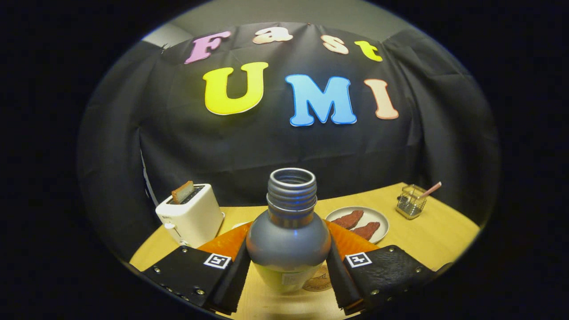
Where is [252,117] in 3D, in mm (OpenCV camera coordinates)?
(-145, -225, 546)

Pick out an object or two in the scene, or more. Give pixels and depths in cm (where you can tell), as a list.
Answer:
- white toaster (191, 216): 27.4 cm
- orange mat (226, 243): 9.4 cm
- pale grey plate (382, 222): 33.4 cm
- light wooden table (426, 235)

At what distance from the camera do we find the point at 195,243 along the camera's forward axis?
0.277 metres

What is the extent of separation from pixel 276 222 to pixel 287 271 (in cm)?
4.9

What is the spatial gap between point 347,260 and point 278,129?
1.842ft

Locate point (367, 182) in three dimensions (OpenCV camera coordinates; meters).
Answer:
(0.412, 0.102, 0.670)

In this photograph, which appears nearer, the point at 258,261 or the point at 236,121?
the point at 258,261

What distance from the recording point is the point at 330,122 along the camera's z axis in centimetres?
59.3

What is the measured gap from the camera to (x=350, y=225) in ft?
1.171

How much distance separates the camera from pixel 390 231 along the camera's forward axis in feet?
0.982

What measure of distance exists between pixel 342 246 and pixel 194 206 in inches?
13.67

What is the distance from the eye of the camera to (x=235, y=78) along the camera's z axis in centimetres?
50.4

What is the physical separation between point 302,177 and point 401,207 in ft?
1.584

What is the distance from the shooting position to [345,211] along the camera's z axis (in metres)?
0.431

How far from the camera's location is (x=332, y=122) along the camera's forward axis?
593 mm

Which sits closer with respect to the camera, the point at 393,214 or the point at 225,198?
the point at 393,214

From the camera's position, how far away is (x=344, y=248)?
3.40 inches

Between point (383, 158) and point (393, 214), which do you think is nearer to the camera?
point (393, 214)
